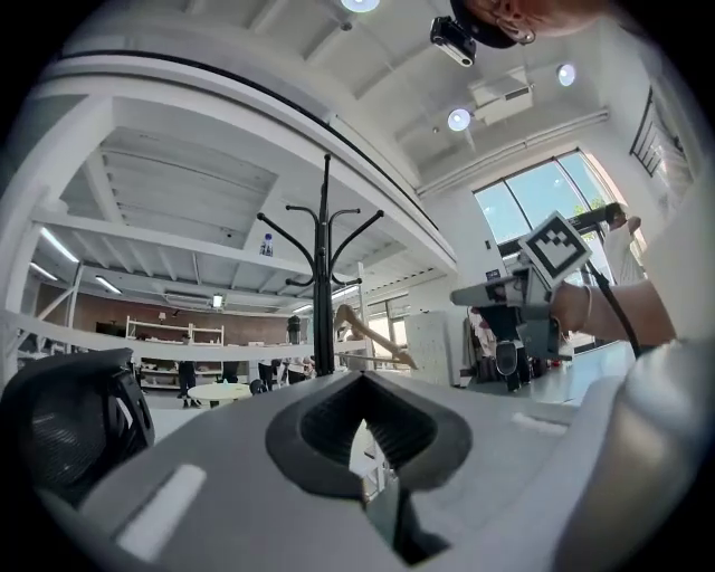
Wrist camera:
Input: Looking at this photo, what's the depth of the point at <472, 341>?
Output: about 2.97 m
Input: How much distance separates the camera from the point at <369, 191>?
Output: about 1.48 m
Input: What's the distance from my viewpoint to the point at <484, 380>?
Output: about 2.49 m
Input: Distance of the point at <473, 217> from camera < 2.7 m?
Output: no
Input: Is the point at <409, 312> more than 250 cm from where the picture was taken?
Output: yes
